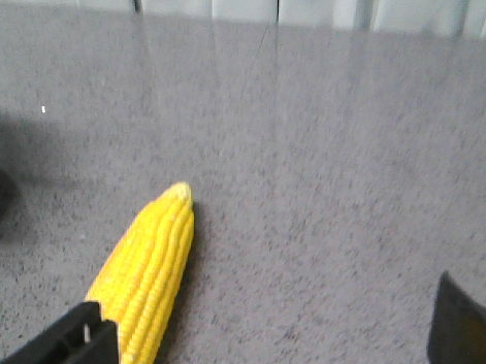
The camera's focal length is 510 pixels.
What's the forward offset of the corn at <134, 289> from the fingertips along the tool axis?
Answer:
approx. 0.156 metres
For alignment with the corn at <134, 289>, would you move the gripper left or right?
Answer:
left
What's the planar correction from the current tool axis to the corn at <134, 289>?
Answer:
0.077 metres left and 0.083 metres down
